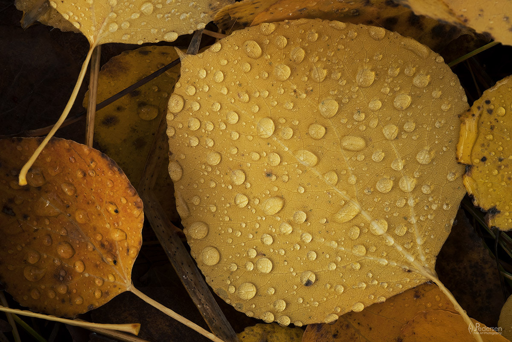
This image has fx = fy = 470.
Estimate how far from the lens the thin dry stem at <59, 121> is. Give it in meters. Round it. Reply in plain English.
About 0.08 m from the camera.
